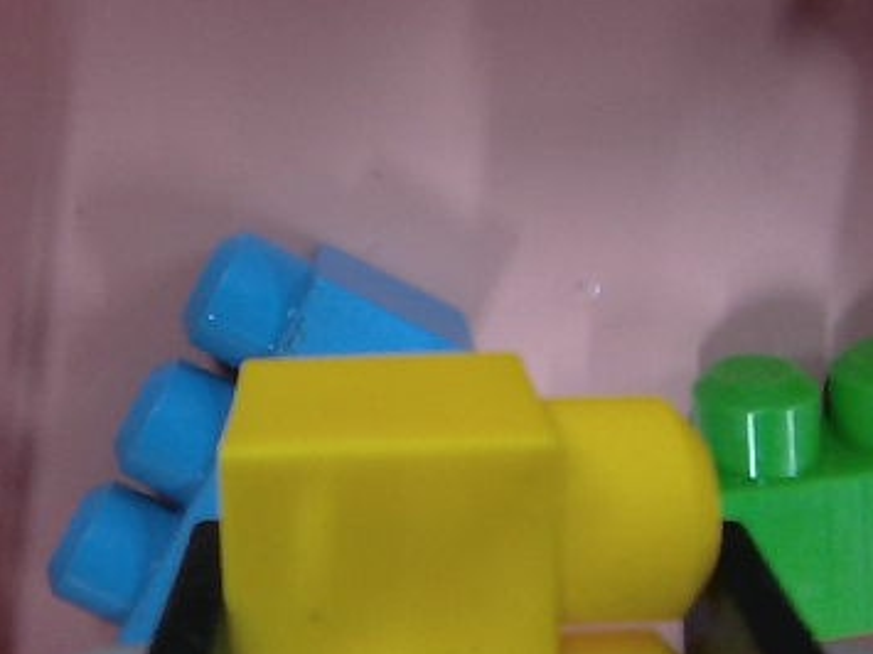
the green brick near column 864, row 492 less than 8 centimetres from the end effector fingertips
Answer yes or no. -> No
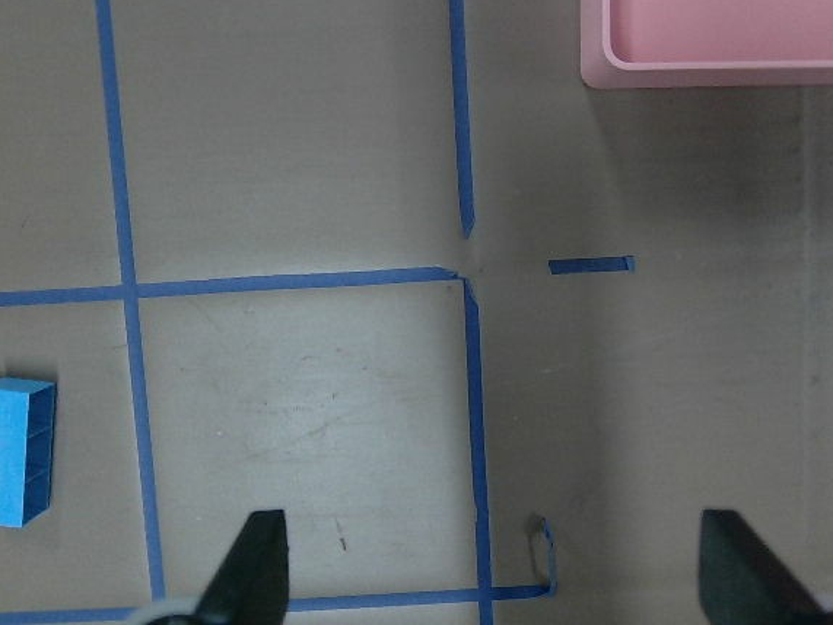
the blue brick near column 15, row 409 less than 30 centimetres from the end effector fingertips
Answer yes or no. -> No
